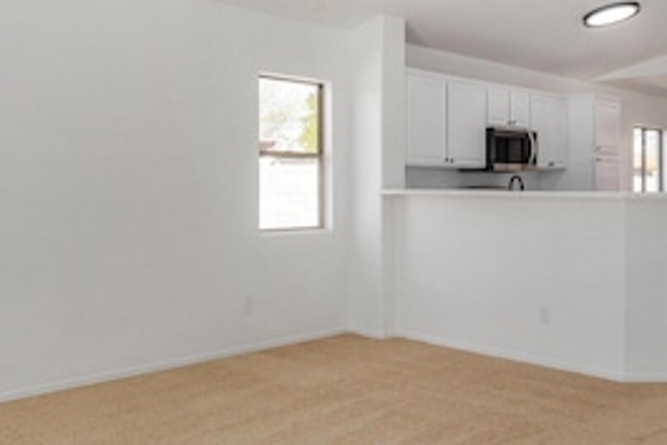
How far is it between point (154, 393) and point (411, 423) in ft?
5.12

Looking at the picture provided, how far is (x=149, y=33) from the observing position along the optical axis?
15.1 feet

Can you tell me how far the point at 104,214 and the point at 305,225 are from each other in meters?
1.73

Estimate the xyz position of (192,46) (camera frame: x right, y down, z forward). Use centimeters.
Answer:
(-96, -122, 483)

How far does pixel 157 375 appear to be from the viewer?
15.2 ft

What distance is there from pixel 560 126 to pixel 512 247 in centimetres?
296

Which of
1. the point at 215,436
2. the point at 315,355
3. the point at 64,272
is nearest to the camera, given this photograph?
the point at 215,436

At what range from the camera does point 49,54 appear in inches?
164

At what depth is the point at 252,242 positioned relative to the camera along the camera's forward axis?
5.26 metres

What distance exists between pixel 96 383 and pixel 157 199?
1200 mm

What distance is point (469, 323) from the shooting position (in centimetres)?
525

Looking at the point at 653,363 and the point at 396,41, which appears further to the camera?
the point at 396,41

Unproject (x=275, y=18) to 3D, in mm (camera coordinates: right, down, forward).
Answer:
(-435, -1550, 5301)

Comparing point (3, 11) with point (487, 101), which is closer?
point (3, 11)

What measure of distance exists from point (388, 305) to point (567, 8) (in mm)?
2770

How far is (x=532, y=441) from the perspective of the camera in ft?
11.1

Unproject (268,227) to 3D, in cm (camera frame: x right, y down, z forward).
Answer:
(-49, 3, 544)

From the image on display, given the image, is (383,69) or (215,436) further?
(383,69)

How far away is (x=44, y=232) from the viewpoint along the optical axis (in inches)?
166

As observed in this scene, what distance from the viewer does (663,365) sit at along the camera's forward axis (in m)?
4.35

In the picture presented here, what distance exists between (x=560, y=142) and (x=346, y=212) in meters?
2.89

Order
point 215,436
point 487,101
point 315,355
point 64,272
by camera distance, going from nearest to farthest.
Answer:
point 215,436, point 64,272, point 315,355, point 487,101

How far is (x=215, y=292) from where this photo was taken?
5066 millimetres
